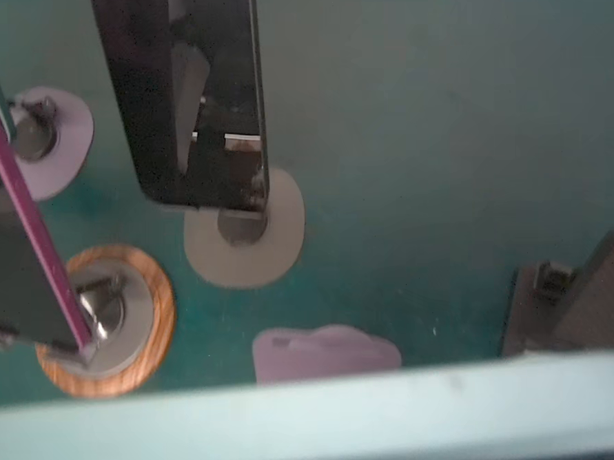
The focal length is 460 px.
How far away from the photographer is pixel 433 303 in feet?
0.934

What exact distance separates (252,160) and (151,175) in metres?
0.056

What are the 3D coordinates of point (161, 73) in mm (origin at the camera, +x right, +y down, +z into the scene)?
(-67, -67, 224)

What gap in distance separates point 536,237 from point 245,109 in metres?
0.192

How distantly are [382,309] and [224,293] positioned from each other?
0.337 ft

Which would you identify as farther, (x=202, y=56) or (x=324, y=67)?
(x=324, y=67)

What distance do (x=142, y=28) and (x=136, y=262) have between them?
14.4 centimetres

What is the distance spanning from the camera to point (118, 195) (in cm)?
33.5

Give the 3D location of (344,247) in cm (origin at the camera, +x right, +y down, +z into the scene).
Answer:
(2.5, 1.2, 30.3)

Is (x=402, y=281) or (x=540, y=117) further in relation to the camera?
(x=540, y=117)

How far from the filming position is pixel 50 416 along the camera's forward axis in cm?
4.3

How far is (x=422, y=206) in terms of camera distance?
0.305 m

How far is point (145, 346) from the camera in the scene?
0.955 ft

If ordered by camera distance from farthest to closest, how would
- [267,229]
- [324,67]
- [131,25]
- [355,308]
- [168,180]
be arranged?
[324,67], [267,229], [355,308], [168,180], [131,25]

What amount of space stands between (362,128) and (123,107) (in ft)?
0.521

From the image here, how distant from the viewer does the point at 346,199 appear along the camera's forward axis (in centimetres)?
31.3

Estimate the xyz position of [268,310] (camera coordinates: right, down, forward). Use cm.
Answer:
(-2.4, 4.9, 29.6)

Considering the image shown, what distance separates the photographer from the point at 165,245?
12.52 inches

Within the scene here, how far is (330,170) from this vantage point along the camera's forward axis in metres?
0.321

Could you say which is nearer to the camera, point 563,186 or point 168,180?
point 168,180

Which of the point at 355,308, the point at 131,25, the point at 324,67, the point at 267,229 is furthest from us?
the point at 324,67

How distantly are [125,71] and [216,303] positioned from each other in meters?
0.139

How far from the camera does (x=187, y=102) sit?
230mm
